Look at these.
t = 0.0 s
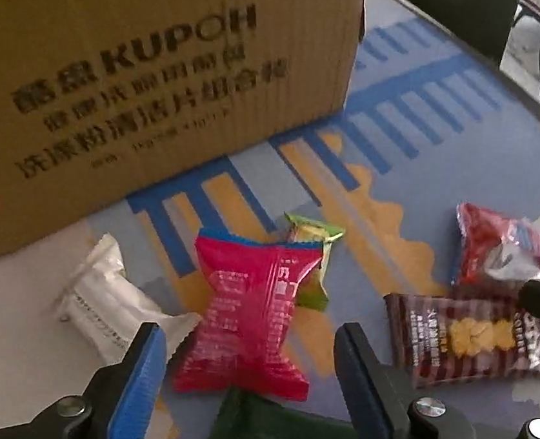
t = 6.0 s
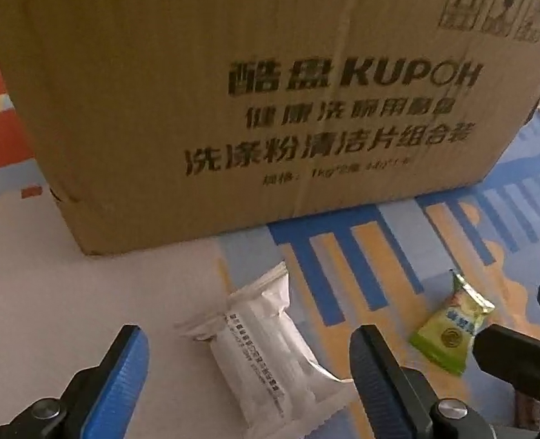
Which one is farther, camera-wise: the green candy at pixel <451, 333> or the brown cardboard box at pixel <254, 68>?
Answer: green candy
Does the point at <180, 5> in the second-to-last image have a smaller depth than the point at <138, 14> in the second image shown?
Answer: no
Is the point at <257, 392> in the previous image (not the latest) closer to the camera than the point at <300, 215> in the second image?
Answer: yes
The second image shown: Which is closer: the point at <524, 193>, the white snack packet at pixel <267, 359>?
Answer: white snack packet at pixel <267, 359>
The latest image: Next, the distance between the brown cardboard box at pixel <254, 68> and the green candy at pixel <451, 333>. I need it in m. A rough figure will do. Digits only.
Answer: 0.13
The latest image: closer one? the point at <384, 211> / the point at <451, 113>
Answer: point at <451, 113>
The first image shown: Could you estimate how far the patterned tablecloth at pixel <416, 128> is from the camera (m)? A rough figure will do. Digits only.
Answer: 0.24
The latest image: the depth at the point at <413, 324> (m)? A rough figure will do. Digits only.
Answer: 0.17
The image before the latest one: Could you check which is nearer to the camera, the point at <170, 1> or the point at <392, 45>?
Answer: point at <170, 1>
